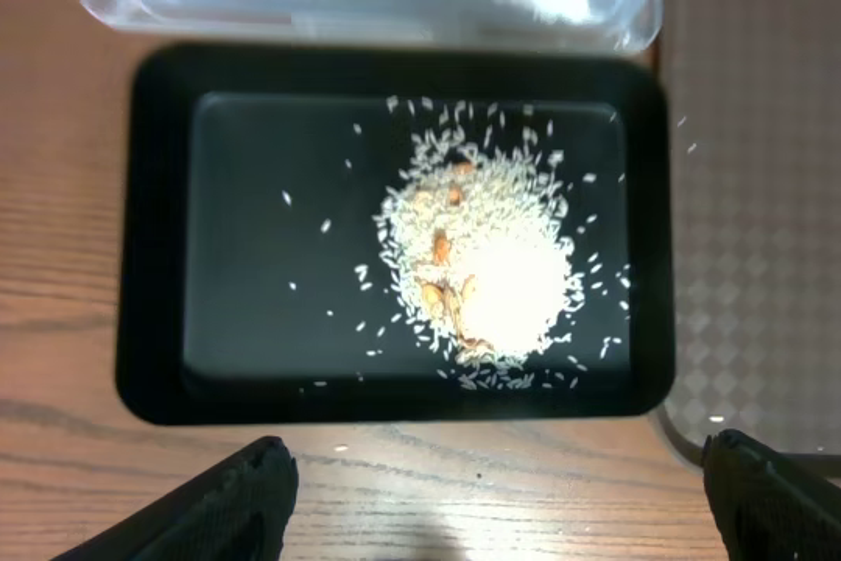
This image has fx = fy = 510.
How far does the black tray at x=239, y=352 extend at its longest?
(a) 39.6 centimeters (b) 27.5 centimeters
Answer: (b)
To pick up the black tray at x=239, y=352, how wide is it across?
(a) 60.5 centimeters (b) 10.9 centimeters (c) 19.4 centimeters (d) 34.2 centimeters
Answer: (c)
